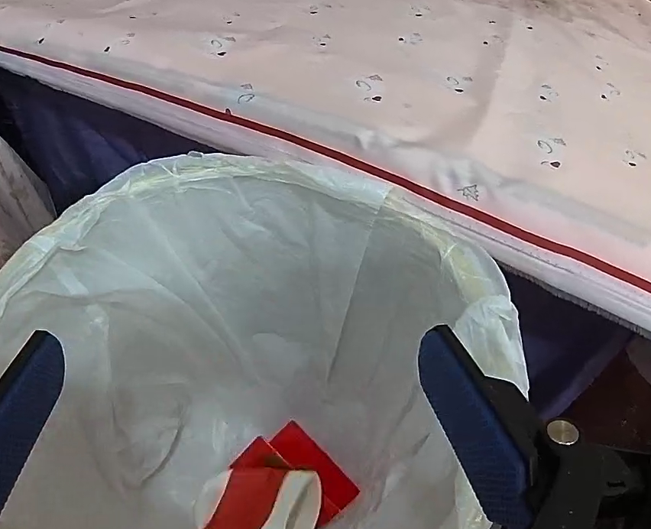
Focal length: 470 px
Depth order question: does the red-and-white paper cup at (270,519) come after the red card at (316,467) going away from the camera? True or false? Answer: False
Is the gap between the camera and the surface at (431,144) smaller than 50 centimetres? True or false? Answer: True
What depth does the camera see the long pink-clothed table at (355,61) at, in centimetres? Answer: The estimated depth of the long pink-clothed table at (355,61) from the camera is 32.9 centimetres.
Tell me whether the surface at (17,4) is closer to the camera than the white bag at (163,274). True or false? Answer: False
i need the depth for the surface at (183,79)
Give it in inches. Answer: The surface at (183,79) has a depth from the camera of 11.7 inches.
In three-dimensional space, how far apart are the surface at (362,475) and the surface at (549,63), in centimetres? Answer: The Euclidean distance from the surface at (362,475) to the surface at (549,63) measures 37.4 centimetres.
